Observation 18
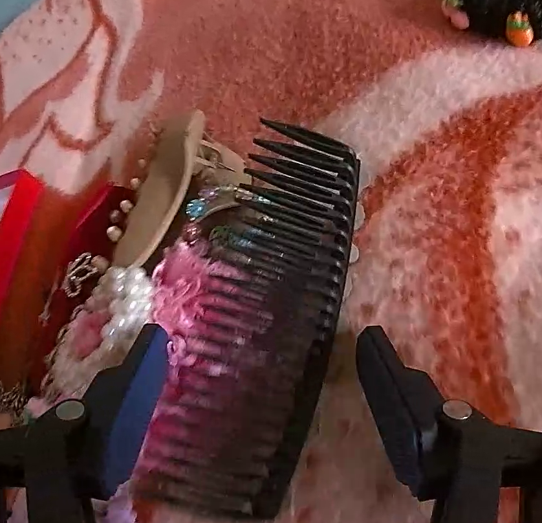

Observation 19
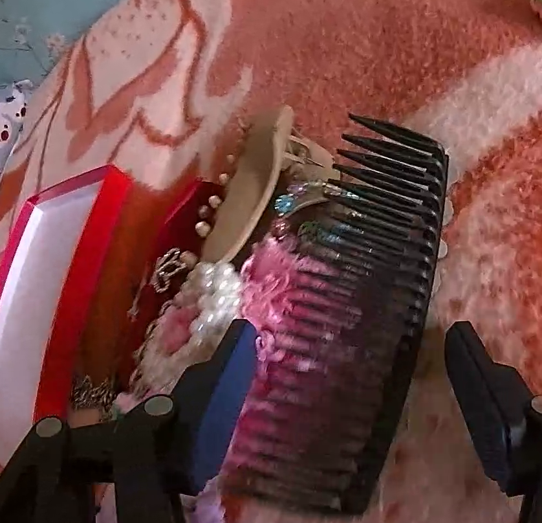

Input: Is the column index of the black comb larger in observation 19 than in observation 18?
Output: yes
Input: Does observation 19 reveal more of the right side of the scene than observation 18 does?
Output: no
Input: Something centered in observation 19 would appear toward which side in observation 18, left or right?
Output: left
